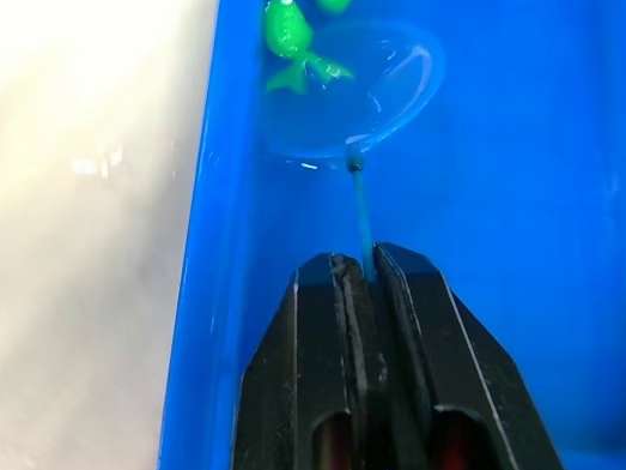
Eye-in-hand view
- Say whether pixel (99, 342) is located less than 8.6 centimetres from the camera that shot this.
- no
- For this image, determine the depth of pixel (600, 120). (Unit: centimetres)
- approximately 20.0 centimetres
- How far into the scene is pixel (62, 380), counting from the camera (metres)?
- approximately 0.165 metres
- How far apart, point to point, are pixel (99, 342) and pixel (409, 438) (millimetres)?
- approximately 143 millimetres
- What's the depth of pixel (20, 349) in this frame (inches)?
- approximately 6.5 inches
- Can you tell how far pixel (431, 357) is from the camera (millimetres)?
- approximately 60 millimetres
